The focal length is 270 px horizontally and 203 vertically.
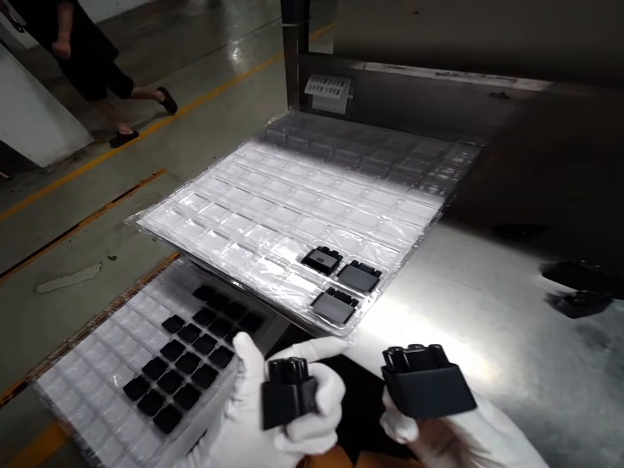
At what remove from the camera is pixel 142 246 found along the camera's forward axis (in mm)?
1361

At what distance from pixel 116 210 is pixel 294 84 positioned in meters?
1.526

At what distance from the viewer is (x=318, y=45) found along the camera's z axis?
55.4cm

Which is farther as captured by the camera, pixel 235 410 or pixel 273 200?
pixel 273 200

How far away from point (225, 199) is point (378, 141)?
0.373m

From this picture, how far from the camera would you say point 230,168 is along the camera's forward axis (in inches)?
22.23

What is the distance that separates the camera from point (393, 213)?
507 mm

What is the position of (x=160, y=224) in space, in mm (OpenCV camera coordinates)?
(-294, -24, 476)

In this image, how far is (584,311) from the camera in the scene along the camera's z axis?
49.1 cm

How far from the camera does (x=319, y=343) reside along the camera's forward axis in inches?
9.50

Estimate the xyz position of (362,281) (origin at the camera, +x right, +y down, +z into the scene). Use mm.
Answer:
(67, 89, 412)

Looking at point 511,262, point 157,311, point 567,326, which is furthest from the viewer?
point 157,311

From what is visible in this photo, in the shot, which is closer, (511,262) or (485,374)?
(485,374)

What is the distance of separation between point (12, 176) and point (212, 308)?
248.1cm

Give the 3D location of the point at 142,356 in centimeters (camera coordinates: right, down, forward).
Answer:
(-45.5, 44.0, 66.3)

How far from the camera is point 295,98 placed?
66.4cm

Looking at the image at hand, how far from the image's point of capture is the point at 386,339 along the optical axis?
43.8 centimetres

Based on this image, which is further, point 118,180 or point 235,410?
point 118,180

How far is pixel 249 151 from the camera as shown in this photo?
23.53 inches

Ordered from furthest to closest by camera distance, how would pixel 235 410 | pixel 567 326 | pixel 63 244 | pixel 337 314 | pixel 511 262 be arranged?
pixel 63 244
pixel 511 262
pixel 567 326
pixel 337 314
pixel 235 410

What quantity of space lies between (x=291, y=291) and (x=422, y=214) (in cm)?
28.2

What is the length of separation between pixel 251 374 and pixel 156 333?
0.689 m

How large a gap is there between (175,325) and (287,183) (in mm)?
607
